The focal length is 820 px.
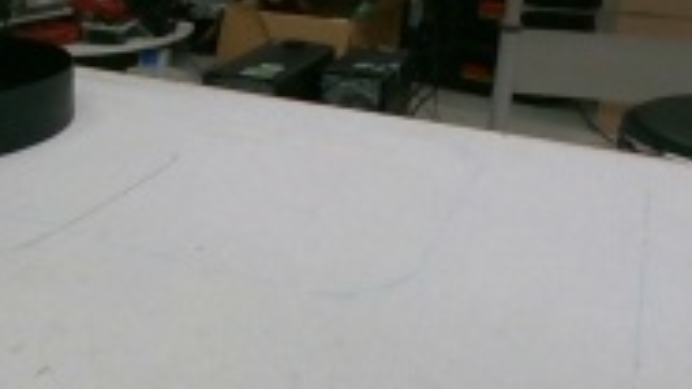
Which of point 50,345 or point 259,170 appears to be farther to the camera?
point 259,170

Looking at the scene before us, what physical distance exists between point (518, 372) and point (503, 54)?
5.567 ft

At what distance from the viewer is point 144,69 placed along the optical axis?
2.878m

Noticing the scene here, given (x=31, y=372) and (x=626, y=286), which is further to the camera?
(x=626, y=286)

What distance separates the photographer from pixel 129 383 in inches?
8.51

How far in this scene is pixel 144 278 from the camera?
10.62 inches

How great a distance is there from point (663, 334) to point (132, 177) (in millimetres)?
217

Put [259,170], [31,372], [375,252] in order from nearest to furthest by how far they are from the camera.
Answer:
[31,372] → [375,252] → [259,170]

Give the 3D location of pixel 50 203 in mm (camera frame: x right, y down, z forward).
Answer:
(-121, 4, 320)

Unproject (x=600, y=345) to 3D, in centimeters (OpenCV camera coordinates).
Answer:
(7.4, 4.5, 25.4)

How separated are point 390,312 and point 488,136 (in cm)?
19.3

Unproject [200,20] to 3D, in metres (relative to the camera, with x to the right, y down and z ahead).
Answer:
(-0.574, -0.682, 3.128)

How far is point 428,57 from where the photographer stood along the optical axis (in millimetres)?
2924

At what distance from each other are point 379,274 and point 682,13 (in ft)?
7.483

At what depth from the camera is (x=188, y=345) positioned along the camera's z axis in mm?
236

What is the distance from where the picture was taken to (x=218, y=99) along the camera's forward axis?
472 mm

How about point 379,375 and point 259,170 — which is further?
point 259,170

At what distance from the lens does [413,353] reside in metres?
0.243

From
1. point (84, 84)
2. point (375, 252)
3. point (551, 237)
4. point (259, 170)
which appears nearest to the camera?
point (375, 252)

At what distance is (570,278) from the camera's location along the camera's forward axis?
0.294m

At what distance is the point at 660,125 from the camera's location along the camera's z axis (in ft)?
3.695

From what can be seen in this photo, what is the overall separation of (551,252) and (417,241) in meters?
0.048

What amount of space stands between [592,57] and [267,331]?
1747mm
